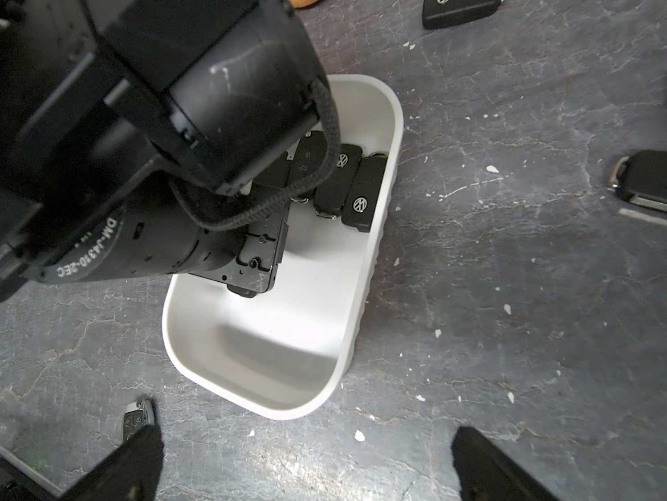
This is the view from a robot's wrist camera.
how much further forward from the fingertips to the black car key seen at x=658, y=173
That'd be 137 millimetres.

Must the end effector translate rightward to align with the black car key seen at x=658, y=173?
Yes

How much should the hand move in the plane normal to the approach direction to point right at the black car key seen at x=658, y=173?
You'd move 222 millimetres to the right and 52 millimetres up.

